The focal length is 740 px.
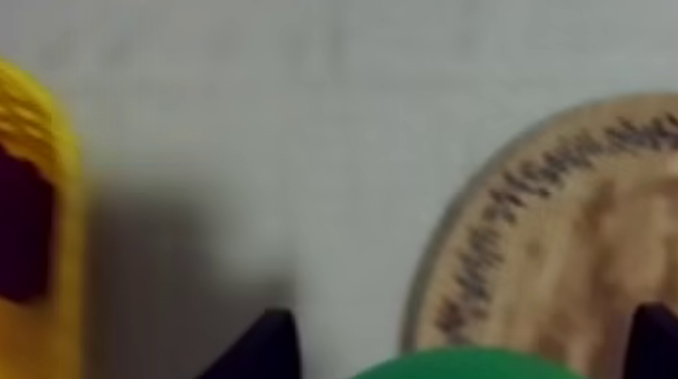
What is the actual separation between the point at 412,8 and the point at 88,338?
0.273m

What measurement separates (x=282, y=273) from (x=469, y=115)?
14.2cm

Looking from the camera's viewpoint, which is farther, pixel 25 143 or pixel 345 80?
pixel 345 80

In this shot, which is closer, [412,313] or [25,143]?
[25,143]

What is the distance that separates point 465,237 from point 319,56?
0.448 ft

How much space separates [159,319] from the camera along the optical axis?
1.292 feet

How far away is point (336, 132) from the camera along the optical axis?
1.393 ft

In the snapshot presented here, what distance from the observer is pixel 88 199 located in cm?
40.8

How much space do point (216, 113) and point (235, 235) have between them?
72 mm

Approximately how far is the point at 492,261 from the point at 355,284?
77 mm

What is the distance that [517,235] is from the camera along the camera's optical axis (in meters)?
0.408

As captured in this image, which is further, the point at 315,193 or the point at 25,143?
the point at 315,193

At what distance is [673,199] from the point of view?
412 mm

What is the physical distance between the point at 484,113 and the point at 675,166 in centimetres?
12.2

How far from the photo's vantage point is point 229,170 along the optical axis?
41.6cm

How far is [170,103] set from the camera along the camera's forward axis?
0.422 meters

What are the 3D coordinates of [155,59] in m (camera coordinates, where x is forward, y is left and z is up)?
(0.427, 0.111, 0.075)

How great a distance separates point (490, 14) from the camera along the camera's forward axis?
1.452ft

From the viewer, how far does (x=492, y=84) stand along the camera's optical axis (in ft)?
1.417

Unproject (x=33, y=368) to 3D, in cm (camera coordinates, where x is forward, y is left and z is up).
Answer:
(36.6, 16.7, -9.8)

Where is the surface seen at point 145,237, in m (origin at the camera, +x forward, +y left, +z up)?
(0.405, 0.109, -0.028)
